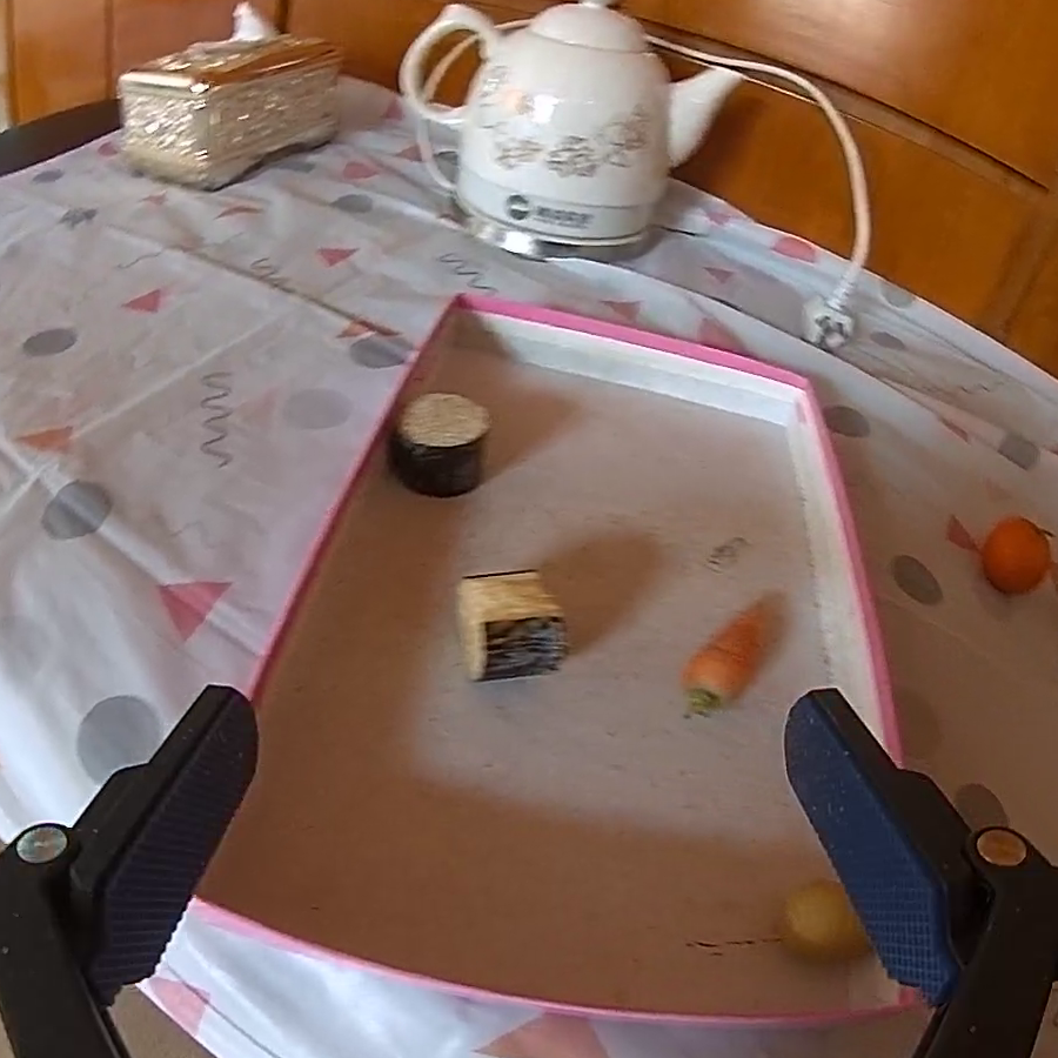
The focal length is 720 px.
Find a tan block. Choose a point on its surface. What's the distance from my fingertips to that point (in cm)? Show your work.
Where the fingertips would meet: at (517, 678), depth ≈ 13.1 cm
Tan block: at (511, 628), depth ≈ 20.6 cm
Forward = object depth − fingertip depth = 20.6 − 13.1 = 7.5 cm
Right of the fingertips ≈ -0.2 cm
Down from the fingertips ≈ 0.5 cm
Straight-line distance = √(forward² + right² + down²) = √(7.5² + (-0.2)² + 0.5²) = 7.5 cm
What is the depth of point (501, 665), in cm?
20.8
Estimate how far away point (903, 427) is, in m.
0.39
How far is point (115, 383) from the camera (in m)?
0.31
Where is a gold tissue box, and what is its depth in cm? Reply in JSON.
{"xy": [229, 109], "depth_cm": 47.1}
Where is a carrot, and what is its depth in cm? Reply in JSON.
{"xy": [729, 651], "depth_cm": 22.5}
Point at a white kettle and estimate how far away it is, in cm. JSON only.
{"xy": [568, 136], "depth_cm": 41.9}
